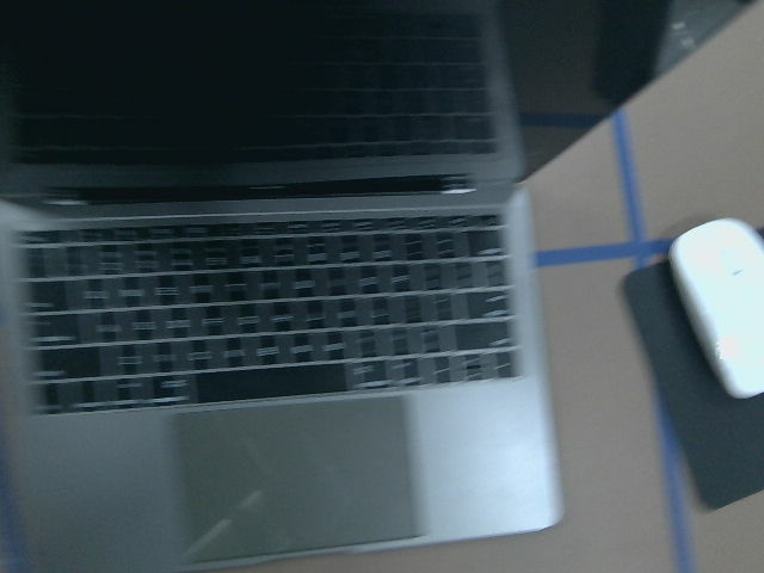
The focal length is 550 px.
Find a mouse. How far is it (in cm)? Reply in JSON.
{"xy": [718, 257], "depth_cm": 36.0}
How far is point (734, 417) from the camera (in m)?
0.363
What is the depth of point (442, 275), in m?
0.347
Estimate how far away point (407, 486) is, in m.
0.343
